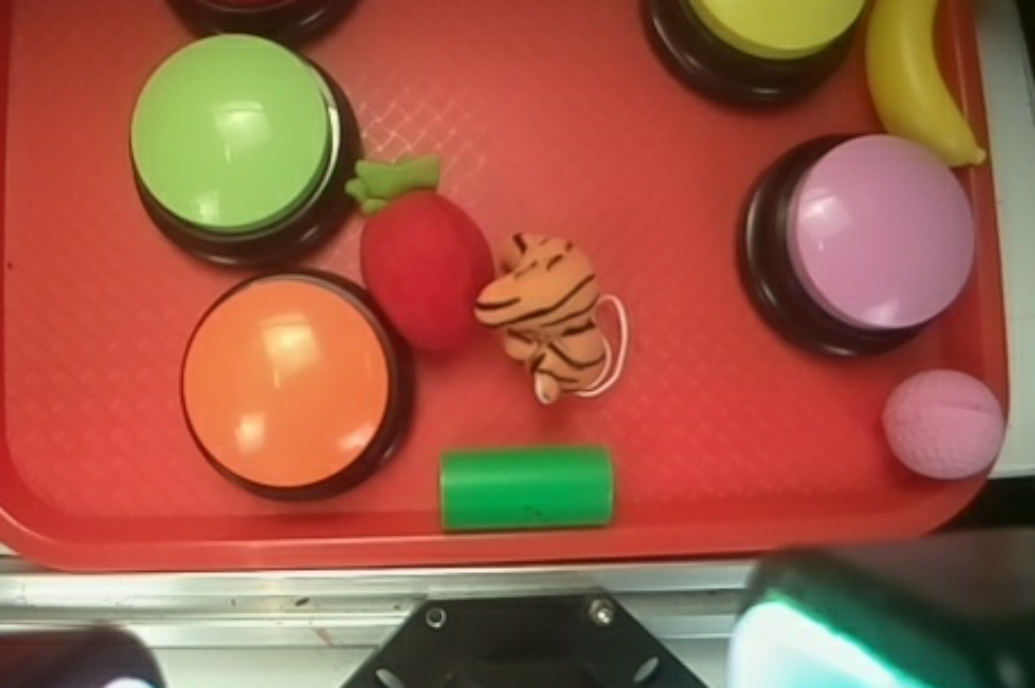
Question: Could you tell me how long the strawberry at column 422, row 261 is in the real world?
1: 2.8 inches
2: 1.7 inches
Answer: 1: 2.8 inches

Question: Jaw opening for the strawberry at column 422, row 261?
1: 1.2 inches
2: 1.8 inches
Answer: 2: 1.8 inches

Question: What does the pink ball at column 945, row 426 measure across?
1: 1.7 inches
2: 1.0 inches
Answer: 1: 1.7 inches

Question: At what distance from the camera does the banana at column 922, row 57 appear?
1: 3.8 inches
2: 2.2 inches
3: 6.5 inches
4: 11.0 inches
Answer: 4: 11.0 inches

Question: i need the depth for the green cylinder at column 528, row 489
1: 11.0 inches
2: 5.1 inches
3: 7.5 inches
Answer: 1: 11.0 inches

